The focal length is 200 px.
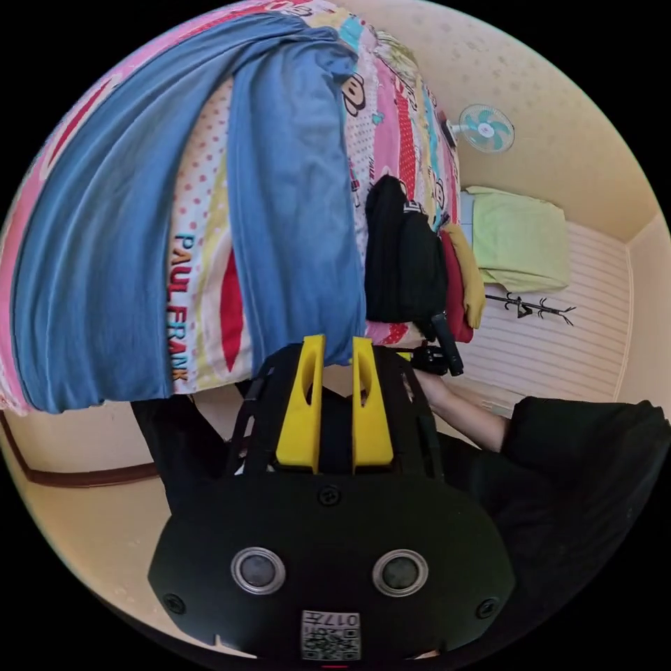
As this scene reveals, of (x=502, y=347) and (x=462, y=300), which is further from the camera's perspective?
(x=502, y=347)

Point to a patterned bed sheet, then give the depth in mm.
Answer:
[203, 279], 180 mm

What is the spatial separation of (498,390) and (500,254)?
152.3 cm

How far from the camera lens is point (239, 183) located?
167 mm

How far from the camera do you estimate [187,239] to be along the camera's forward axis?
153mm

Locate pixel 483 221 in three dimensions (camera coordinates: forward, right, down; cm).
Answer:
(141.0, 140.4, -118.3)

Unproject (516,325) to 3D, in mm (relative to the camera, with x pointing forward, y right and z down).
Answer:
(1616, 1899, -185)

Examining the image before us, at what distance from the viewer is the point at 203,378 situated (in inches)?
8.19

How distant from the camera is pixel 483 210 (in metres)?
1.375

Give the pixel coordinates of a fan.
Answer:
[485,129]

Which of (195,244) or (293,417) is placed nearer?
(293,417)

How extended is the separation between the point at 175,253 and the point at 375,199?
376 mm

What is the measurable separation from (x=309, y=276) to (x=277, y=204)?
0.362 feet

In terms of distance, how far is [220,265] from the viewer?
19.2cm

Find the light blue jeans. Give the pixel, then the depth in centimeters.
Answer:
(286,210), 22.5 centimeters

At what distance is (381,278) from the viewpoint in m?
0.383

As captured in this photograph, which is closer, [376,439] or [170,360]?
[376,439]

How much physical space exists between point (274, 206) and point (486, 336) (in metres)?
2.454

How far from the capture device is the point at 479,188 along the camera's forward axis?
1.307m

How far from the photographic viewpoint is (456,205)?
2.748 ft
